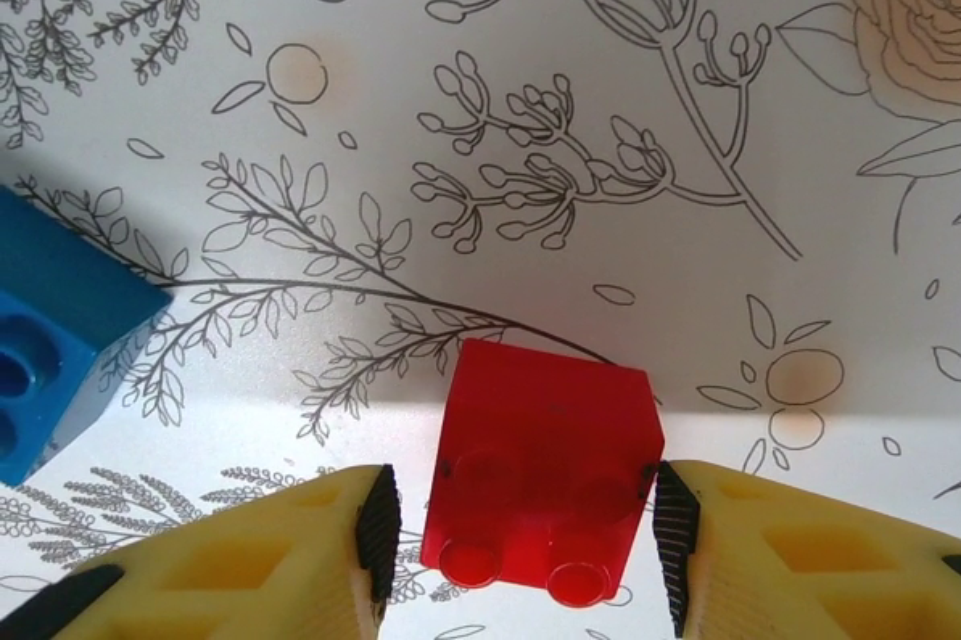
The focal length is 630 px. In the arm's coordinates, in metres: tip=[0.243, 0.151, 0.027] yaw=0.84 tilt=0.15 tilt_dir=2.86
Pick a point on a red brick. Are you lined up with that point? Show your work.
Red brick: at (548, 431)
Where the gripper would land: (527, 492)
Gap right in the image ≈ 0.003 m
Gap up in the image ≈ 0.010 m
Image right, in the arm's axes = (cos(yaw), sin(yaw)) = (cos(0.84), sin(0.84)) = (0.667, 0.745)
Image up, in the arm's axes = (-sin(yaw), cos(yaw)) = (-0.745, 0.667)
Move = gap right × image right + gap up × image up = 0.003 × (0.667, 0.745) + 0.010 × (-0.745, 0.667) = (-0.005, 0.009) m
Target = tip + move = (0.243, 0.151) + (-0.005, 0.009) = (0.238, 0.160) m
Length of the move = √((-0.005)² + 0.009²) = 0.010 m
Lined up (within 0.02 m)? 0.010 < 0.02, so yes
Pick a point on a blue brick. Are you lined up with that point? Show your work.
Blue brick: at (49, 352)
Where the gripper would land: (527, 492)
Gap right in the image ≈ -0.067 m
Gap up in the image ≈ 0.023 m
Image right, in the arm's axes = (cos(yaw), sin(yaw)) = (cos(0.84), sin(0.84)) = (0.667, 0.745)
Image up, in the arm's axes = (-sin(yaw), cos(yaw)) = (-0.745, 0.667)
Move = gap right × image right + gap up × image up = -0.067 × (0.667, 0.745) + 0.023 × (-0.745, 0.667) = (-0.062, -0.035) m
Target = tip + move = (0.243, 0.151) + (-0.062, -0.035) = (0.181, 0.116) m
Length of the move = √((-0.062)² + (-0.035)²) = 0.071 m
Lined up (within 0.02 m)? 0.071 ≥ 0.02, so no
